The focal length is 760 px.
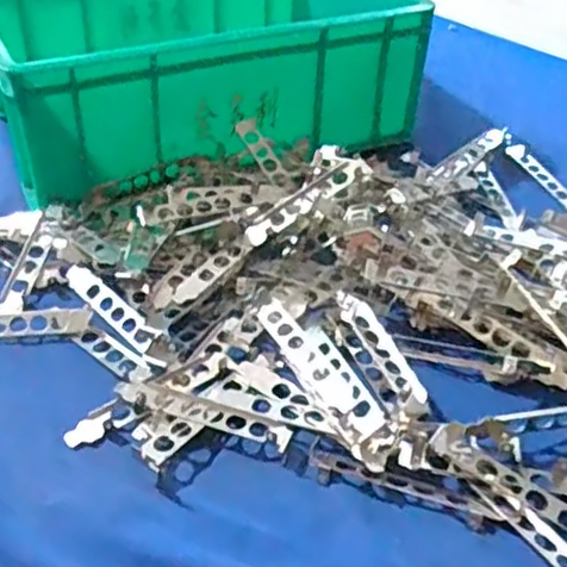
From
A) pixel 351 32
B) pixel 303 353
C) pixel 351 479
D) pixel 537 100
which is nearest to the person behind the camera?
pixel 351 479

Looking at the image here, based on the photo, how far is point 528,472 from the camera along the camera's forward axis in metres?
0.466

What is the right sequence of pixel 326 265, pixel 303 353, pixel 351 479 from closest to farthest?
pixel 351 479 < pixel 303 353 < pixel 326 265

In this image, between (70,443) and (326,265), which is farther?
(326,265)

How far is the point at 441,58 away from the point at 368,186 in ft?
1.287

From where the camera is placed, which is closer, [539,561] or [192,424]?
[539,561]

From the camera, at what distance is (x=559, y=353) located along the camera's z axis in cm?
52.1

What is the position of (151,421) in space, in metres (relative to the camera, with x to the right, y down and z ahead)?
(-0.084, 0.087, 0.484)

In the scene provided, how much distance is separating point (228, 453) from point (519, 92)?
621 mm

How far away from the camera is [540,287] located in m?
0.566

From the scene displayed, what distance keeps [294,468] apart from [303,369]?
0.072 meters

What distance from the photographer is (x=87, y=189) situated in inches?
26.51

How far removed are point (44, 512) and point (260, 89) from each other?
0.418 metres

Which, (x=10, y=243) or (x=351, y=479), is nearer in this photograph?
(x=351, y=479)

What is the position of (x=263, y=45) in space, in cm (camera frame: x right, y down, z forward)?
(-1.7, -21.0, 66.6)

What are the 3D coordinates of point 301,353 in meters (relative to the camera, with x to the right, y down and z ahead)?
(0.012, 0.047, 0.522)

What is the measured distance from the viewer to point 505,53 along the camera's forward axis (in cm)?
101.2

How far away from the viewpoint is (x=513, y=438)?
1.566 ft

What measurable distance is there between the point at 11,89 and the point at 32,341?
0.210 m

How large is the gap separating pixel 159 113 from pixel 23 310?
210mm

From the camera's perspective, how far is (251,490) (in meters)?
0.454

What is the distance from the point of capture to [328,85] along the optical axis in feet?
2.358

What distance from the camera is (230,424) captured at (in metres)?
0.479
